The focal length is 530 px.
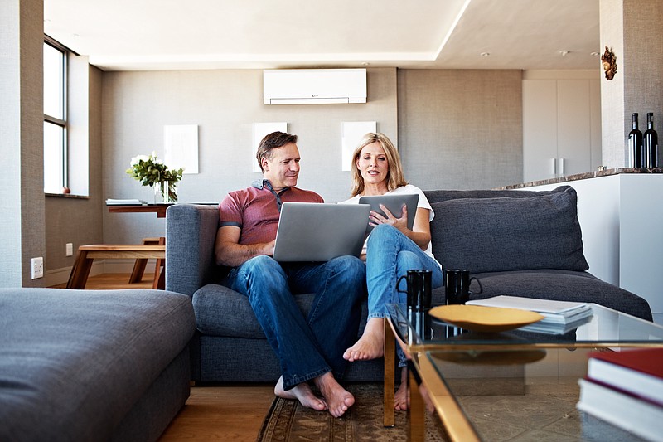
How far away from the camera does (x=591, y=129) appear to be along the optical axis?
6.46m

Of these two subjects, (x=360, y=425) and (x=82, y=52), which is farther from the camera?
(x=82, y=52)

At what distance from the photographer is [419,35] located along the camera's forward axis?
5.34m

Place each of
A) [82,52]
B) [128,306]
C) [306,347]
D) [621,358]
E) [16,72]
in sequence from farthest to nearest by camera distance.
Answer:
[82,52], [16,72], [306,347], [128,306], [621,358]

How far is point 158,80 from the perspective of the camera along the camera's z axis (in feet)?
20.3

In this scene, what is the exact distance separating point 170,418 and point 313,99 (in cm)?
489

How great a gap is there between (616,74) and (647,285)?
62.0 inches

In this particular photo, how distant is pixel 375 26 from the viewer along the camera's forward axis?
16.7 ft

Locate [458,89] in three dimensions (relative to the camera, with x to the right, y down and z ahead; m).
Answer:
(1.51, -1.55, 6.30)

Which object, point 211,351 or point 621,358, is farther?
point 211,351

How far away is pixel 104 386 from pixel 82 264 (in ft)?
9.57

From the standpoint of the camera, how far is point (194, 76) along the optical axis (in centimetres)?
620

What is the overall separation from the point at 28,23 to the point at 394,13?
2922 millimetres

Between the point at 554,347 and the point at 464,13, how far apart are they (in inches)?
163

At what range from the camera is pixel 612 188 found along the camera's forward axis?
2.83 meters

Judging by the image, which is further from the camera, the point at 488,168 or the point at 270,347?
the point at 488,168

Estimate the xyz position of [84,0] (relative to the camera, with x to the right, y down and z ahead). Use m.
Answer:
(-2.07, -1.84, 4.44)

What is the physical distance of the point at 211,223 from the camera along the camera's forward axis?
86.8 inches

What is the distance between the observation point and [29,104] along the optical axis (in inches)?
140

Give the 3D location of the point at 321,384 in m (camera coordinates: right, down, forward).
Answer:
(-0.03, 0.54, 1.76)

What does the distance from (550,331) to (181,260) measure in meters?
1.39

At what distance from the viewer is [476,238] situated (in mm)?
2373

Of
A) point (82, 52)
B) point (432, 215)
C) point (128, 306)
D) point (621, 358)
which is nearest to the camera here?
point (621, 358)
